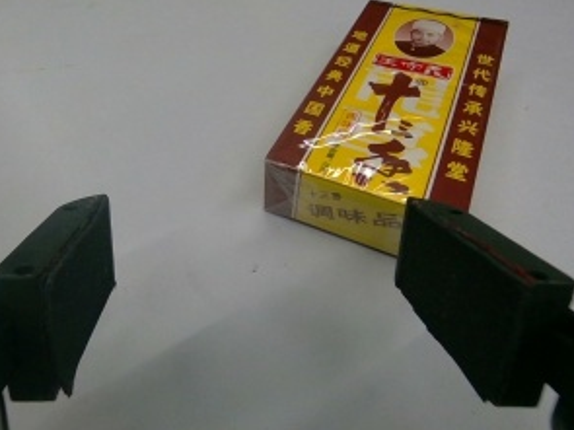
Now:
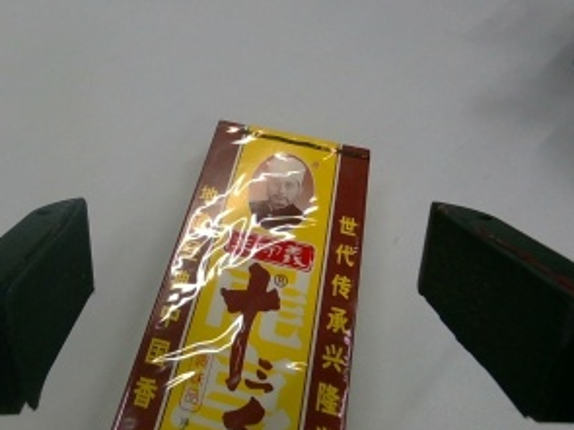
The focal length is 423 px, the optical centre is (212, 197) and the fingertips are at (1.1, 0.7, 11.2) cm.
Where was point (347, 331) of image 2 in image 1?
[481, 115]
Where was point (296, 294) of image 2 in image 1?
[435, 91]
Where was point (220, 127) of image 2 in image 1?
[371, 3]
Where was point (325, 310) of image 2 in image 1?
[462, 101]
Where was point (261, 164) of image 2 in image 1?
[406, 23]
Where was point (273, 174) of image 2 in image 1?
[416, 28]
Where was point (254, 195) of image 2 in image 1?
[399, 38]
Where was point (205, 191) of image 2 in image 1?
[357, 33]
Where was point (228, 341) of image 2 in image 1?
[374, 108]
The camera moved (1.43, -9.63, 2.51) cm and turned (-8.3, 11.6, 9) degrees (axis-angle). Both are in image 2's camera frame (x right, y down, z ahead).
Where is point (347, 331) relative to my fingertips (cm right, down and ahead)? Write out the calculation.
In image 1: (481, 115)
Lens distortion: small
With the camera's turn undone = (481, 115) rotated by (8.3, -11.6, -9) degrees = (363, 27)
Shift in y = 27 - 331 = -304 px
Pixels from centre = 27 - 197 = -170 px
Depth = (focal length * move down - pixels from centre * move ahead) / shift = (423 * (-9.63) - (-170) * 2.51) / (-304) = (-4073.49 - (-426.7)) / (-304) = -3646.79 / (-304) = 12.0 cm
Right of the camera = (x - centre x) * depth / focal length = (347 - 212) * 12.0 / 423 = 3.8 cm
Down from the camera = (y - centre y) * depth / focal length = (331 - 197) * 12.0 / 423 = 3.8 cm
From the fingertips = (right, down, depth) - fingertips = (3.8, 3.8, 12.0) - (1.1, 0.7, 11.2) = (2.7, 3.1, 0.8) cm
Between the fingers? no
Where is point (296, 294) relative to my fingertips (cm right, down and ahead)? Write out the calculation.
In image 1: (435, 91)
Lens distortion: small
With the camera's turn undone = (435, 91) rotated by (8.3, -11.6, -9) degrees = (321, 7)
Shift in y = 7 - 294 = -287 px
Pixels from centre = 7 - 197 = -190 px
Depth = (focal length * move down - pixels from centre * move ahead) / shift = (423 * (-9.63) - (-190) * 2.51) / (-287) = (-4073.49 - (-476.9)) / (-287) = -3596.59 / (-287) = 12.5 cm
Right of the camera = (x - centre x) * depth / focal length = (296 - 212) * 12.5 / 423 = 2.5 cm
Down from the camera = (y - centre y) * depth / focal length = (294 - 197) * 12.5 / 423 = 2.9 cm
From the fingertips = (right, down, depth) - fingertips = (2.5, 2.9, 12.5) - (1.1, 0.7, 11.2) = (1.4, 2.2, 1.3) cm
Between the fingers? no
